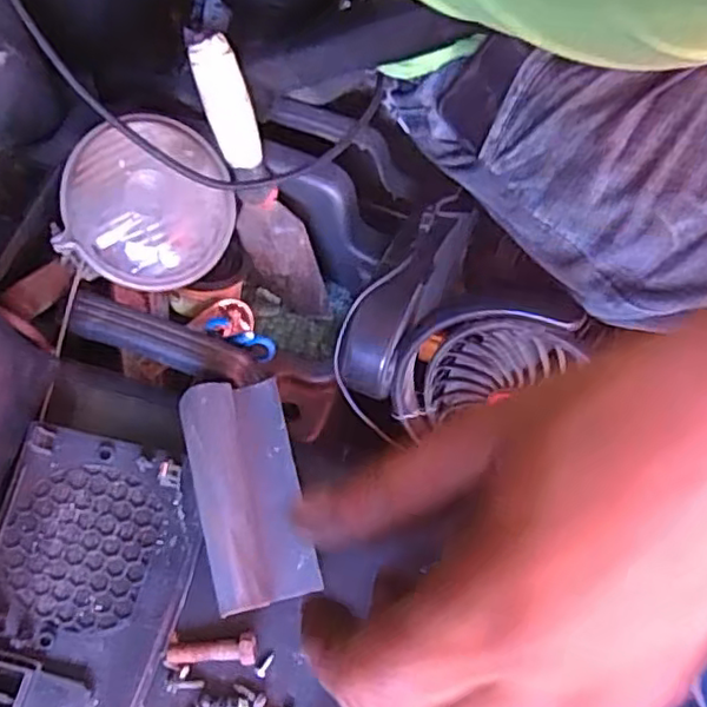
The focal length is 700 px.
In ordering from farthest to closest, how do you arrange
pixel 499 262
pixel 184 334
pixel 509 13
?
pixel 499 262
pixel 184 334
pixel 509 13

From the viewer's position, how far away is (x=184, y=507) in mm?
440

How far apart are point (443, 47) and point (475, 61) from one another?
36 millimetres

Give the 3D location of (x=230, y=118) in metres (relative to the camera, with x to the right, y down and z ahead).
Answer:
(-0.083, -0.152, 0.493)

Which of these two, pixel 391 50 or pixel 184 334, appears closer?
pixel 391 50

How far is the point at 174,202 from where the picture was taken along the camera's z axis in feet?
1.628

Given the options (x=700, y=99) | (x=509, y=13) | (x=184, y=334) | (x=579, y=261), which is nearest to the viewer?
(x=509, y=13)

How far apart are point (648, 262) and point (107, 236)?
0.343 metres

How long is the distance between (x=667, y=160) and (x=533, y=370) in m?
0.135

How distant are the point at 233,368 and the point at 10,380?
14.3 cm

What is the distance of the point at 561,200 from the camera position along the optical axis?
42.3cm

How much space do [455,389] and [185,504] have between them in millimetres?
205

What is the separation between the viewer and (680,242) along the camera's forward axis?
15.64 inches

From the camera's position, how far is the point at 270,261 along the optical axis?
56.0 centimetres

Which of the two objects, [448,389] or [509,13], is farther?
[448,389]

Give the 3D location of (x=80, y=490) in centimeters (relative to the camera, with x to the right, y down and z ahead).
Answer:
(-17.6, 9.0, 43.5)

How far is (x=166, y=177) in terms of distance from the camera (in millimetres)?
488

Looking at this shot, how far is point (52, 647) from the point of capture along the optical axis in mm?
400

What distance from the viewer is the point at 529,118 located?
16.49 inches

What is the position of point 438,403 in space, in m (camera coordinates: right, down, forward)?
(0.061, 0.039, 0.512)

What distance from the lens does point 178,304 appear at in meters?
0.544

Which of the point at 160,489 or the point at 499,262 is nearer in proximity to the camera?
the point at 160,489

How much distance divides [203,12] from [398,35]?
29.6cm
